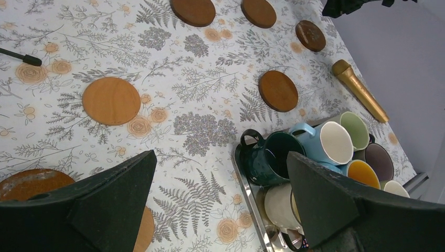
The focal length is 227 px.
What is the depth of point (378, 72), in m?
0.729
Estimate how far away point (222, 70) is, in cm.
51.1
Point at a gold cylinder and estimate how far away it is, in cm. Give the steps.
Location: (360, 89)
Opposite edges: (335, 62), (388, 119)
Apparent size = √((388 − 335)² + (119 − 62)²) = 78 px
Physical size ≈ 23.5 cm
Distance from the camera = focal length × physical size / apparent size = 227 × 23.5 / 78 = 68.4 cm
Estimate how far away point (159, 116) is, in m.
0.414
